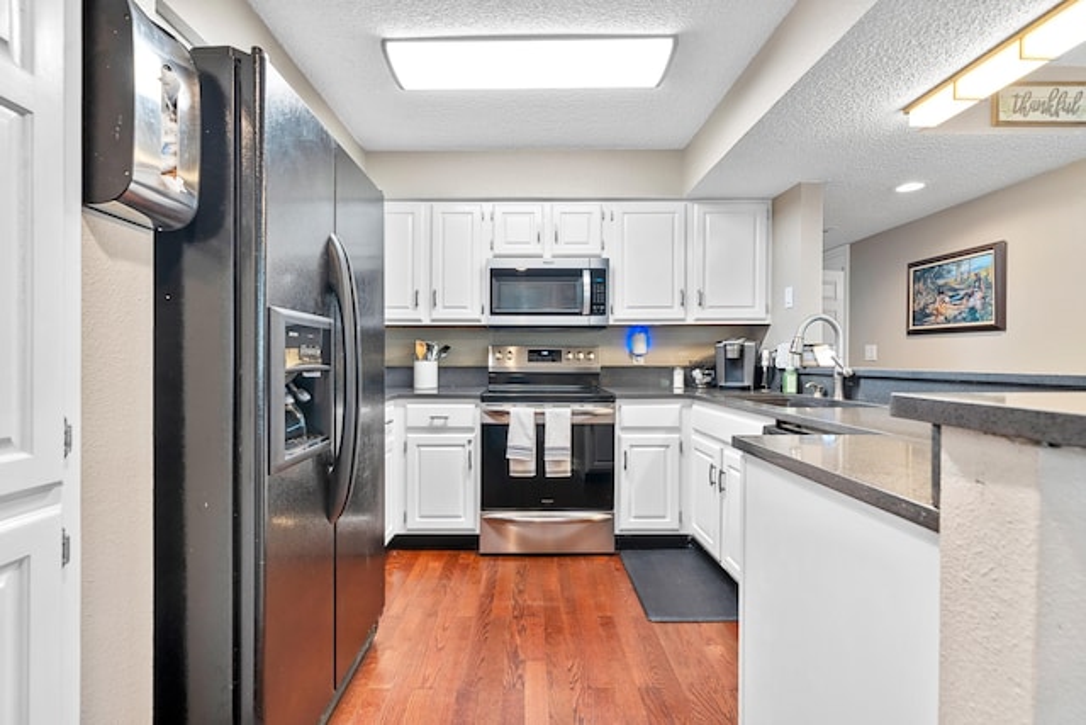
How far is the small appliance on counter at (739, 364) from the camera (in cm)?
325.8
